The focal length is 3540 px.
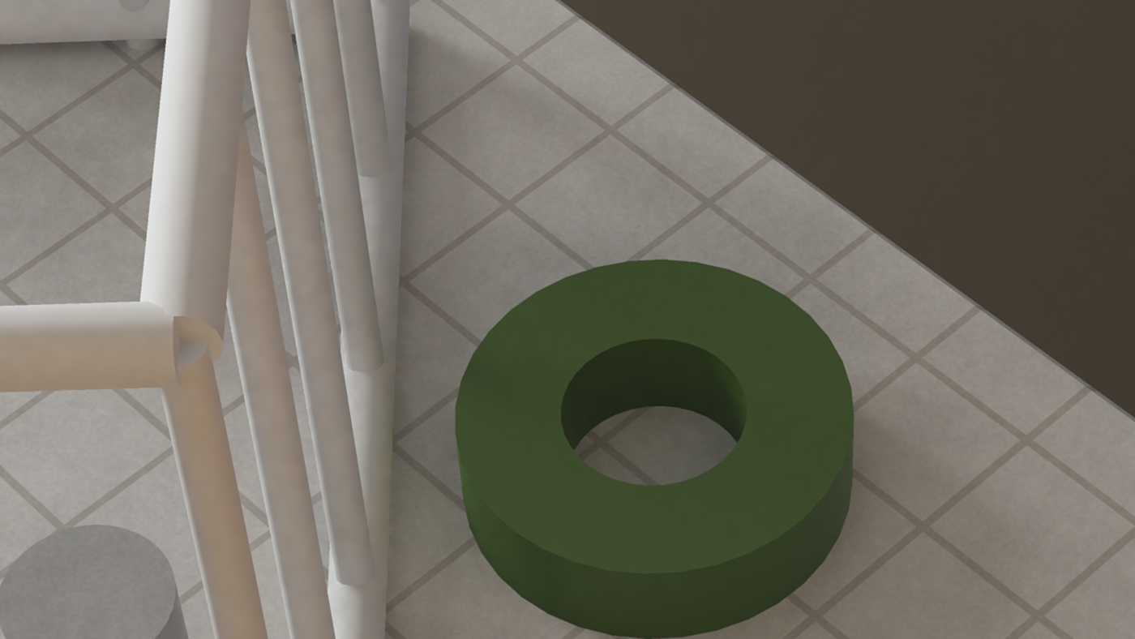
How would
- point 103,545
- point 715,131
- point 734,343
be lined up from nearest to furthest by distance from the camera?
point 103,545
point 734,343
point 715,131

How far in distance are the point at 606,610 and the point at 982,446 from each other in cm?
7.7

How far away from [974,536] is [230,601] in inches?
8.05

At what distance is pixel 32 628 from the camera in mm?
561

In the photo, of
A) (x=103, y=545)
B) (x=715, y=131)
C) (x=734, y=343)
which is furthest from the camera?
(x=715, y=131)

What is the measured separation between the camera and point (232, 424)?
24.99 inches

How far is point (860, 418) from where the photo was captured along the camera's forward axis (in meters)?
0.629

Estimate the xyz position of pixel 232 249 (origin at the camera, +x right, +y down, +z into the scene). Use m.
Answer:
(-0.043, -0.009, 0.459)

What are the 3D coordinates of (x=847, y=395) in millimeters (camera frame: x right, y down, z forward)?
(48, 13, 608)

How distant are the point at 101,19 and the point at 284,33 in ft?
0.653

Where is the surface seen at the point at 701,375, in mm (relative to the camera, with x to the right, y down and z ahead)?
(24, 10, 622)

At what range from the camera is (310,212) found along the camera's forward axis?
0.525 metres

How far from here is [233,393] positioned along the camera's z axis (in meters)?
0.639

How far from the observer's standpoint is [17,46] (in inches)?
27.48

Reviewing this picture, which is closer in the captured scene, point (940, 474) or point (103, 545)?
point (103, 545)

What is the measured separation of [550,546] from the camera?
0.591m

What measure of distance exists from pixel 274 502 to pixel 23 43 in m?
0.218

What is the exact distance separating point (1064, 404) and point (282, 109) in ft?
0.600

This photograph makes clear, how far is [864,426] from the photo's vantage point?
627 millimetres

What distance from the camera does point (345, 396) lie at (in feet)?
1.841

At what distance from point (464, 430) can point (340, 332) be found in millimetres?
49

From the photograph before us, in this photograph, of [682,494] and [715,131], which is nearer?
[682,494]
